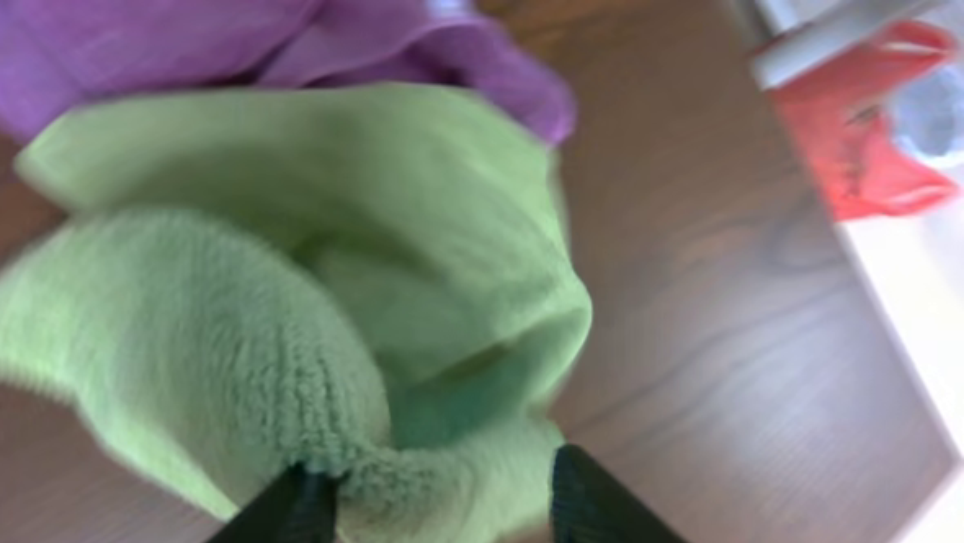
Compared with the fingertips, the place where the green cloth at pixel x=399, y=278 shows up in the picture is higher.
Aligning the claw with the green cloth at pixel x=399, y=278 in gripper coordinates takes 2.0 cm to the left and 3.5 cm down.
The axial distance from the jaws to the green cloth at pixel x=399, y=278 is 17.6 cm.
